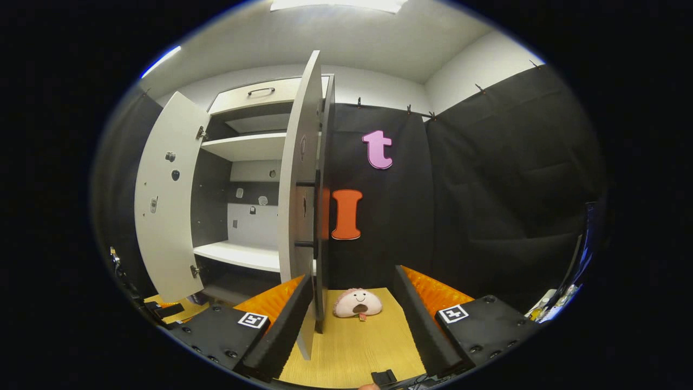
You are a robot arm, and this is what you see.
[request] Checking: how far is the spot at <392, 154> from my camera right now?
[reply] ~1008mm
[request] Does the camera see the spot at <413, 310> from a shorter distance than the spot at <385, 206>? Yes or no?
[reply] Yes
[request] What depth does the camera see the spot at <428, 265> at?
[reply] ~923mm
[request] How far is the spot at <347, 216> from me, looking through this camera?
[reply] ~942mm
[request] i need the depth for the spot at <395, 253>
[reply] ~937mm
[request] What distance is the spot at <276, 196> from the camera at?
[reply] ~730mm
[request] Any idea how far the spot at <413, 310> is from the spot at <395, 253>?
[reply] ~937mm
